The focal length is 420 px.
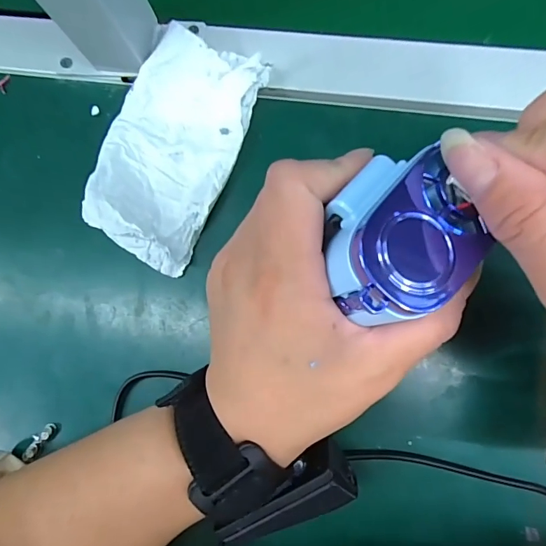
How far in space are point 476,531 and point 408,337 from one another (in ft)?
0.49

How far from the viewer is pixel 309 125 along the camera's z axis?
264mm

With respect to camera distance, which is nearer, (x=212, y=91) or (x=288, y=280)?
(x=288, y=280)

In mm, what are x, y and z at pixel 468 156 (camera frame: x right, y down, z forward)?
(58, -34, 124)

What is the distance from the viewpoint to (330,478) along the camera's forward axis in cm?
19.4

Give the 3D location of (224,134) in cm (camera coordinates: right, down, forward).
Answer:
(-3.0, -8.6, 26.2)

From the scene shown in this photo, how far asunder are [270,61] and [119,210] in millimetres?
133

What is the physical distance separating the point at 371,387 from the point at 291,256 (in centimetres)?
5.9

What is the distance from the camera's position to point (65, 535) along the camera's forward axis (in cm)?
17.4

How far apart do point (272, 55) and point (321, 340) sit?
0.20 m

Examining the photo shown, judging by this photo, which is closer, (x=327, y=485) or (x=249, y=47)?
(x=327, y=485)

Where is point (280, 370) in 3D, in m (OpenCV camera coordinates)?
(0.003, 0.034, 0.148)

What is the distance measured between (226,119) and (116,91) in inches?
3.28

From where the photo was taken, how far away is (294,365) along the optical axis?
147 mm

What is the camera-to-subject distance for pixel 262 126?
0.869 ft

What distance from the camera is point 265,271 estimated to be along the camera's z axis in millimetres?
145

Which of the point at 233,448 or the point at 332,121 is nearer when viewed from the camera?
the point at 233,448

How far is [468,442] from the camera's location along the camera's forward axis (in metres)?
0.23

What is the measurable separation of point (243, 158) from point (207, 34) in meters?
0.09

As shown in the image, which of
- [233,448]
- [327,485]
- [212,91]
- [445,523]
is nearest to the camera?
[233,448]

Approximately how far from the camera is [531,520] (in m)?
0.23

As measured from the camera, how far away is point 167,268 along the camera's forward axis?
0.851ft

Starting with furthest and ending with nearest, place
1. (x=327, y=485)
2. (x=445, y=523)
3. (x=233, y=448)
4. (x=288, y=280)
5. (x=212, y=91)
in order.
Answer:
(x=212, y=91), (x=445, y=523), (x=327, y=485), (x=233, y=448), (x=288, y=280)
